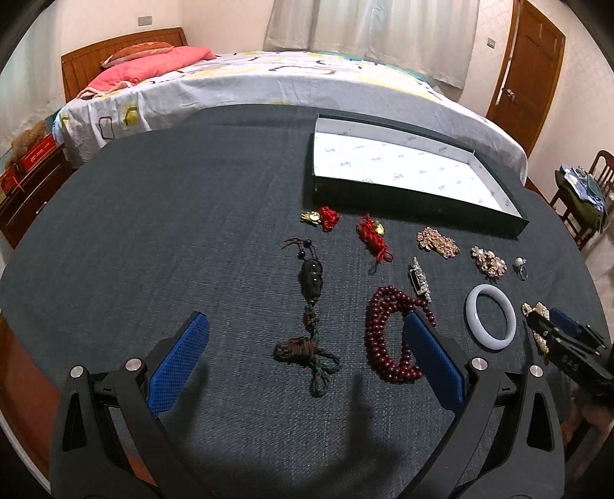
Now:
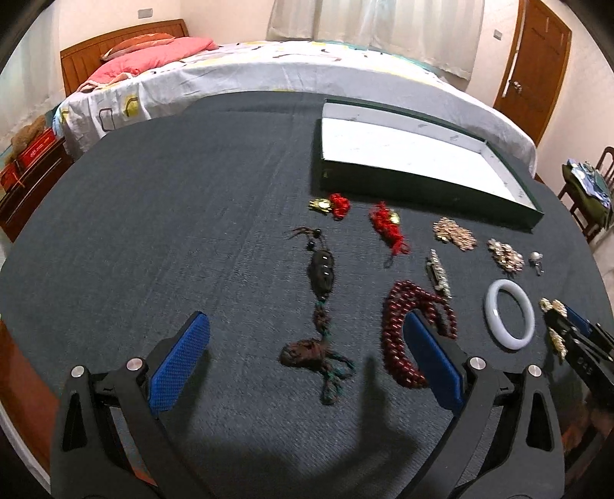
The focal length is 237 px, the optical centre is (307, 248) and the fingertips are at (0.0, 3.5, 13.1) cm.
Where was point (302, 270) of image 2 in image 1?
[293, 277]
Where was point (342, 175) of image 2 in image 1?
[332, 190]
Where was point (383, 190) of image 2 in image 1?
[370, 202]
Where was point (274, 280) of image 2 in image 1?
[268, 285]
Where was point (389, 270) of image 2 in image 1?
[373, 276]
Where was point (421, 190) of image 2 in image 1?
[407, 202]
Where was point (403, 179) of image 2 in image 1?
[389, 192]
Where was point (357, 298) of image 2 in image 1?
[343, 301]
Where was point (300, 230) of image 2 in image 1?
[292, 240]
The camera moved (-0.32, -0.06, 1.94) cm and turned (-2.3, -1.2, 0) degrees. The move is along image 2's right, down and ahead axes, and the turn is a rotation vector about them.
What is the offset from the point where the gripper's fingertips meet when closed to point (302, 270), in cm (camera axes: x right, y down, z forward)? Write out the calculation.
In image 1: (293, 277)
Lens distortion: small
With the camera's turn undone = (293, 277) rotated by (2.3, 1.2, 0) degrees = (298, 267)
Parallax in x = 298 - 302 = -4 px, too small to triangulate
Depth ≈ 17.2 cm
Right of the camera = (x - centre x) × depth / focal length = (302 - 307) × 17.2 / 237 = -0.4 cm
Down from the camera = (y - centre y) × depth / focal length = (270 - 248) × 17.2 / 237 = 1.6 cm
Offset = (right, down, depth) - fingertips = (-0.4, 1.6, 17.2) - (0.0, 3.5, 13.1) = (-0.4, -1.9, 4.1) cm
Between the fingers? no
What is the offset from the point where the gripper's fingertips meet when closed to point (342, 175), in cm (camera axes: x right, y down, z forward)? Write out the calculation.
In image 1: (332, 190)
Lens distortion: small
With the camera's turn undone = (332, 190) rotated by (2.3, 1.2, 0) degrees = (337, 180)
Parallax in x = 337 - 342 = -5 px, too small to triangulate
Depth ≈ 21.3 cm
Right of the camera ≈ 3.3 cm
Down from the camera ≈ -6.7 cm
Offset = (right, down, depth) - fingertips = (3.3, -6.7, 21.3) - (0.0, 3.5, 13.1) = (3.3, -10.2, 8.2) cm
Between the fingers? no
